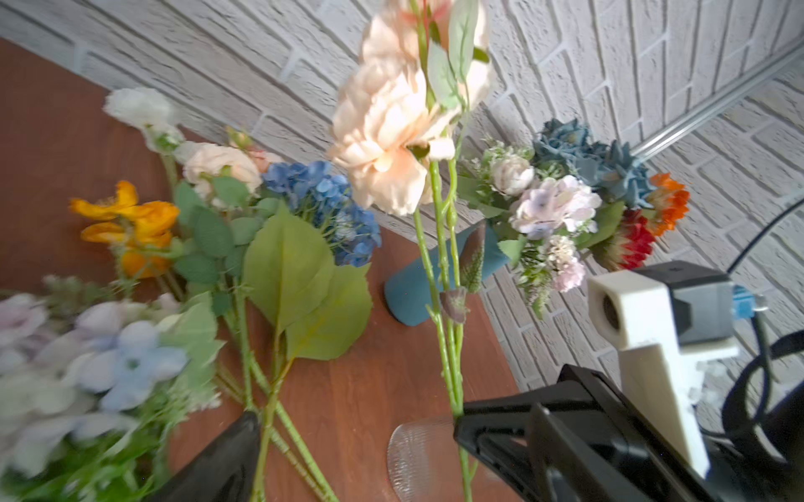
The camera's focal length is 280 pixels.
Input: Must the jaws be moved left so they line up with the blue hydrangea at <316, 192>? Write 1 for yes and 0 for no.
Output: 1
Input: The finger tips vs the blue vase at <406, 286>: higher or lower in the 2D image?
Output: In the 2D image, the finger tips appear lower than the blue vase at <406, 286>.
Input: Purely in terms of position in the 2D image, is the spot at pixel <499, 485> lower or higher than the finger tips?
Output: The spot at pixel <499, 485> is lower in the 2D image.
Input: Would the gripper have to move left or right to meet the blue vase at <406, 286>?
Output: I'd say right.
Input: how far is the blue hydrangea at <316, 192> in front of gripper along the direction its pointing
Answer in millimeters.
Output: The blue hydrangea at <316, 192>: 305 millimeters.
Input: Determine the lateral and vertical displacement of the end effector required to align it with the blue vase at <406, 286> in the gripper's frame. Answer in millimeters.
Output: It's 24 millimeters right and 163 millimeters down.
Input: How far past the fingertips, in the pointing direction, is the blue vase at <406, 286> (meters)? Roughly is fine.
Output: The blue vase at <406, 286> is 0.35 meters ahead.
